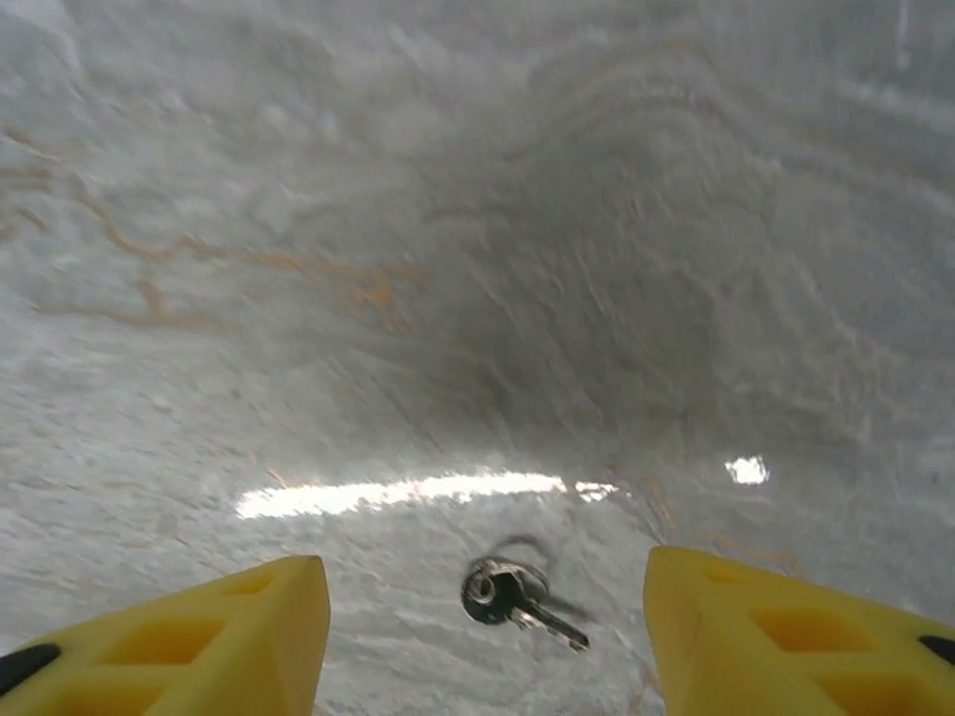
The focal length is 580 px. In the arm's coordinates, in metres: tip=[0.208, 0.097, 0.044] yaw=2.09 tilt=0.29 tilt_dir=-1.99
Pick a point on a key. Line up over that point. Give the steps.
Key: at (515, 592)
Where the gripper would land: (511, 492)
Gap right in the image: about 0.001 m
Gap up in the image: about -0.025 m
Image right, in the arm's axes = (cos(yaw), sin(yaw)) = (cos(2.09), sin(2.09)) = (-0.496, 0.868)
Image up, in the arm's axes = (-sin(yaw), cos(yaw)) = (-0.868, -0.496)
Move = gap right * image right + gap up * image up = 0.001 * (-0.496, 0.868) + (-0.025) * (-0.868, -0.496) = (0.021, 0.013) m
Target = tip + move = (0.208, 0.097) + (0.021, 0.013) = (0.229, 0.110) m
Distance to move = sqrt(0.021^2 + 0.013^2) = 0.025 m
Lined up before the move (within 0.02 m)? 0.025 >= 0.02, so no
